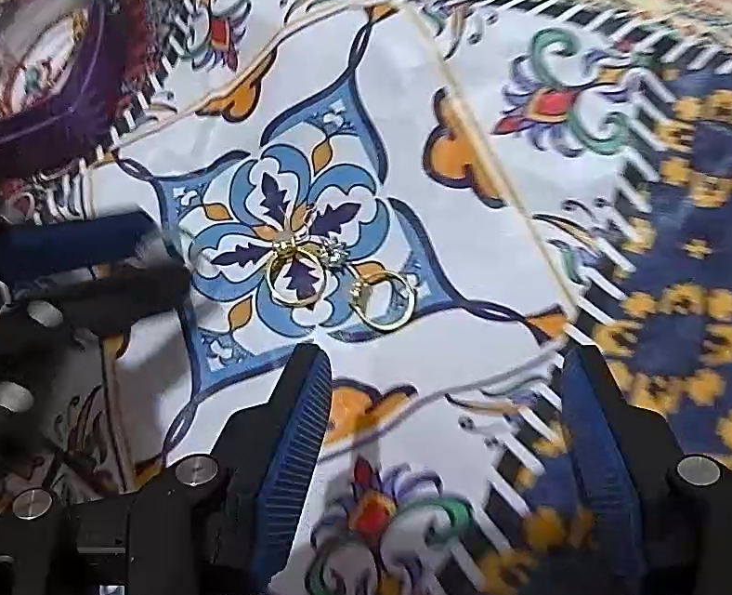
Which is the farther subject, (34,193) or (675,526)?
(34,193)

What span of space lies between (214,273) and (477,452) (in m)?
0.102

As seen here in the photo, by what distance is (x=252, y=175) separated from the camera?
0.651 feet

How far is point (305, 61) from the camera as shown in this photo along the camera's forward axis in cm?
19.0

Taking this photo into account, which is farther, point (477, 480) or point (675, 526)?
point (477, 480)

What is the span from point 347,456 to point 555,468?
59mm

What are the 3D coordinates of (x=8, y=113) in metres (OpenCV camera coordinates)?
(-0.163, -0.074, 0.212)

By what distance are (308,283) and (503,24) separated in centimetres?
10.7

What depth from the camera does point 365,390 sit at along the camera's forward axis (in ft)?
0.540

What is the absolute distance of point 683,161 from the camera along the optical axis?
0.152 meters

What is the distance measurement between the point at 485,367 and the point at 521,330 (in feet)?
0.048

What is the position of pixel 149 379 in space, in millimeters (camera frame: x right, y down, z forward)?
(-70, 28, 174)

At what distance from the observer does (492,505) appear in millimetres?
124

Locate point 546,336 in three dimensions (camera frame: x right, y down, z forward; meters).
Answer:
(0.049, 0.011, 0.153)

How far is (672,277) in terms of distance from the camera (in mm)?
145

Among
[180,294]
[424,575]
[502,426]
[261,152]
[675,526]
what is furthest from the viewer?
[261,152]

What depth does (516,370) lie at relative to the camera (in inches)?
5.97

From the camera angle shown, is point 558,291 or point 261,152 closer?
point 558,291

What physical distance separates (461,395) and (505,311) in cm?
2.8

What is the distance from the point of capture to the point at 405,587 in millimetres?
118

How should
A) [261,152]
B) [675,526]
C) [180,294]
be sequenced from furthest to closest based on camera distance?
[261,152], [180,294], [675,526]

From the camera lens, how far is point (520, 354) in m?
0.153

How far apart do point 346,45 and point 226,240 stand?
3.11 inches
